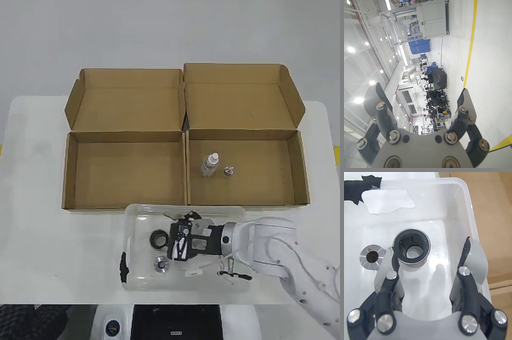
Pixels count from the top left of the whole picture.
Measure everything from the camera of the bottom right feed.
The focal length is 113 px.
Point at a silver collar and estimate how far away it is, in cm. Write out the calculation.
Location: (371, 259)
Opposite edges: (366, 268), (376, 244)
Apparent size = sqrt((376 - 366)^2 + (268 - 244)^2) = 26 px
Physical size ≈ 3.8 cm
Depth = focal length * physical size / apparent size = 113 * 3.8 / 26 = 16.5 cm
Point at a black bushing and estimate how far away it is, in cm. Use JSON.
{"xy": [411, 249], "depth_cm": 21.5}
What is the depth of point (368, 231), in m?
0.227
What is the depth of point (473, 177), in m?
0.274
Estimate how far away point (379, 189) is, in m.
0.149
